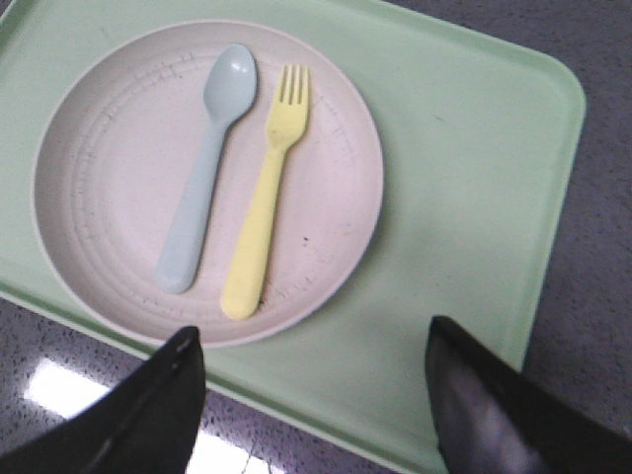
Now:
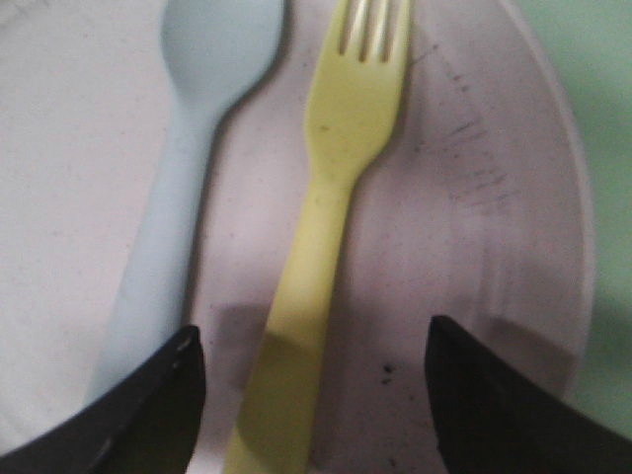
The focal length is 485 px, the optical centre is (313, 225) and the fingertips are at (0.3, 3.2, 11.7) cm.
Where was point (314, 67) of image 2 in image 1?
[270, 107]
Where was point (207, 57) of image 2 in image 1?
[223, 102]
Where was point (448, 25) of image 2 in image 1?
[326, 89]
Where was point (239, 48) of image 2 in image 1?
[237, 99]
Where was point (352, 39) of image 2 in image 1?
[285, 96]
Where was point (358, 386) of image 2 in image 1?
[291, 247]
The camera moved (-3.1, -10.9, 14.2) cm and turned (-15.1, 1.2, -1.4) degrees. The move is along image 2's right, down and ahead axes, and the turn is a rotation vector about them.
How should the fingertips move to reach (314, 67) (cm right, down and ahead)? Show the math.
Match in image 1: (270, 107)
Lens distortion: small
With the camera's turn undone = (270, 107) rotated by (15.1, -1.2, 1.4) degrees = (259, -43)
Shift in y = -43 - 67 = -110 px
Pixels from centre = -43 - 225 = -268 px
Depth = (focal length * move down - pixels from centre * move ahead) / shift = (485 * (-10.9) - (-268) * 14.2) / (-110) = (-5286.5 - (-3805.6)) / (-110) = -1480.9 / (-110) = 13.5 cm
Right of the camera = (x - centre x) * depth / focal length = (314 - 313) * 13.5 / 485 = 0.0 cm
Down from the camera = (y - centre y) * depth / focal length = (67 - 225) * 13.5 / 485 = -4.4 cm
Offset = (right, down, depth) - fingertips = (0.0, -4.4, 13.5) - (0.3, 3.2, 11.7) = (-0.3, -7.6, 1.8) cm
Would the fingertips close on that exact spot? no
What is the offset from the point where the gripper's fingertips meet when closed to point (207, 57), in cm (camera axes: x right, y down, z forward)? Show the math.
Match in image 1: (223, 102)
Lens distortion: small
With the camera's turn undone = (223, 102) rotated by (15.1, -1.2, 1.4) degrees = (207, -51)
Shift in y = -51 - 57 = -108 px
Pixels from centre = -51 - 225 = -276 px
Depth = (focal length * move down - pixels from centre * move ahead) / shift = (485 * (-10.9) - (-276) * 14.2) / (-108) = (-5286.5 - (-3919.2)) / (-108) = -1367.3 / (-108) = 12.7 cm
Right of the camera = (x - centre x) * depth / focal length = (207 - 313) * 12.7 / 485 = -2.8 cm
Down from the camera = (y - centre y) * depth / focal length = (57 - 225) * 12.7 / 485 = -4.4 cm
Offset = (right, down, depth) - fingertips = (-2.8, -4.4, 12.7) - (0.3, 3.2, 11.7) = (-3.1, -7.6, 1.0) cm
Would the fingertips close on that exact spot? no
